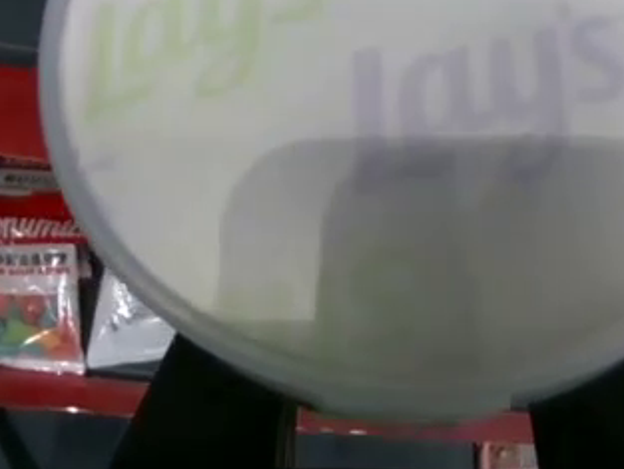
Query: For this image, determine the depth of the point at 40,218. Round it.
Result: 66 centimeters
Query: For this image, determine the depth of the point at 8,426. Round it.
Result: 99 centimeters
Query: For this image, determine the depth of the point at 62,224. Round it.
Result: 66 centimeters
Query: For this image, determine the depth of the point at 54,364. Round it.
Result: 64 centimeters
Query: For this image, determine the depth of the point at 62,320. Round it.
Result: 64 centimeters
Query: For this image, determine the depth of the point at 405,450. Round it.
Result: 102 centimeters
